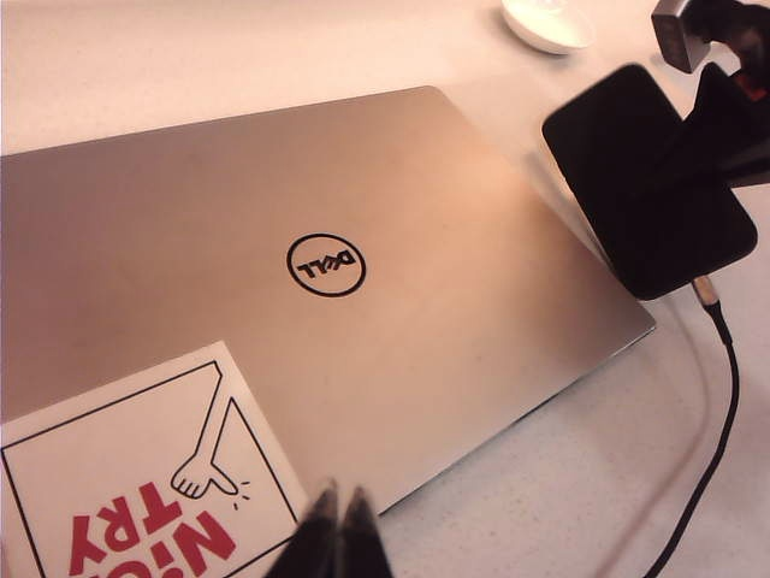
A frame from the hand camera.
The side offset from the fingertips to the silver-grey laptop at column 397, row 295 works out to 0.3 inches right.
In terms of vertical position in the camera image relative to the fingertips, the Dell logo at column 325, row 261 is further up.
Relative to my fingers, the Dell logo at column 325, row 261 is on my left.
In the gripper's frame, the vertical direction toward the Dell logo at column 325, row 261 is down.
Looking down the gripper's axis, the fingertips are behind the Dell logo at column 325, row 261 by 7.2 inches.
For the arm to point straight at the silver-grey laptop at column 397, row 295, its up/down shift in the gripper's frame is 2.2 inches down.
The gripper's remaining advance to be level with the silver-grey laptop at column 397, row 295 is 6.9 inches.
